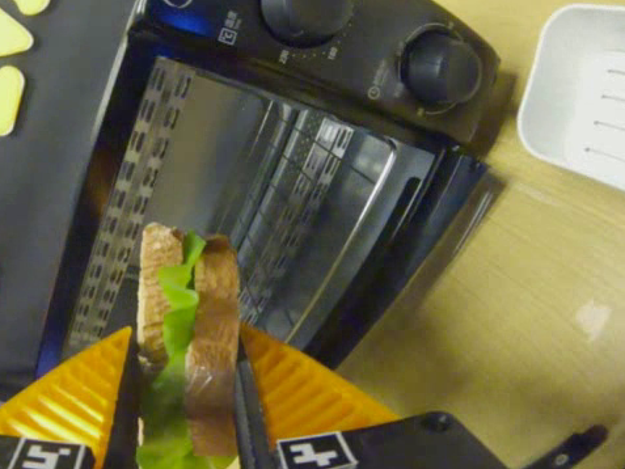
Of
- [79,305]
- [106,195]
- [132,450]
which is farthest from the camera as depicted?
[79,305]

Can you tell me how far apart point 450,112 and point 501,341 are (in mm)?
126

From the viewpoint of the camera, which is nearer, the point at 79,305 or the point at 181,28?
the point at 181,28

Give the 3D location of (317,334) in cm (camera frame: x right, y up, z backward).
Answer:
(0.6, -6.8, -25.0)

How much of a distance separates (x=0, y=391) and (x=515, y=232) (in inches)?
38.89

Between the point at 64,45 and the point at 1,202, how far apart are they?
0.310 m

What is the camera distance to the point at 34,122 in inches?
19.91

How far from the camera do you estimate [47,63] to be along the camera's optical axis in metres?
0.476

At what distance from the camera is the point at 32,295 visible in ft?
2.002

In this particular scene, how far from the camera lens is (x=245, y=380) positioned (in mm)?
108

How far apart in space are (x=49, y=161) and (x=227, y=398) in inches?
23.04

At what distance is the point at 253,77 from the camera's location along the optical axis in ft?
0.516

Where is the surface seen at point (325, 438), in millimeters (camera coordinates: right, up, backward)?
(6, -47, -78)

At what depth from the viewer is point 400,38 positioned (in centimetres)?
16.9

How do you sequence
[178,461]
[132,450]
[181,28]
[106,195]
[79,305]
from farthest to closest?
[79,305] → [106,195] → [181,28] → [178,461] → [132,450]

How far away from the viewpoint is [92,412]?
84mm

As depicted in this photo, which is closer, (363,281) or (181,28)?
(181,28)

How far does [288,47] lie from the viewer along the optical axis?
15.1 cm

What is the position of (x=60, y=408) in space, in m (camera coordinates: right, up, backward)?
(-0.055, -0.052, -0.082)

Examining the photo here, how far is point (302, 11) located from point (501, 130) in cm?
13.3

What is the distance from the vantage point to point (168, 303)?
0.407ft

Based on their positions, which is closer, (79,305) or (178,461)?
(178,461)

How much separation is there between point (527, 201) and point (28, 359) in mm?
866
